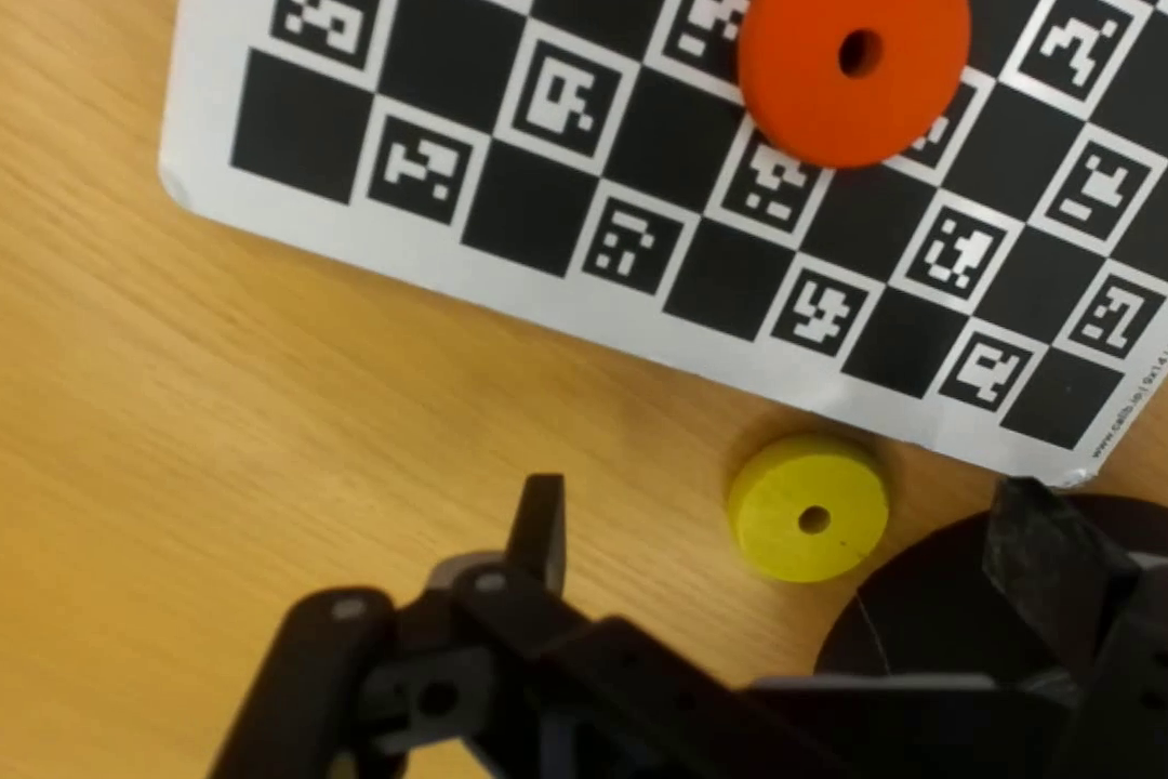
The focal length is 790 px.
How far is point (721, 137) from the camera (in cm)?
13.9
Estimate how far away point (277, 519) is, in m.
0.189
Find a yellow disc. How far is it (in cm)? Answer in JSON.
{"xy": [800, 492], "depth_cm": 17.7}
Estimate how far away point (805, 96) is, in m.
0.128
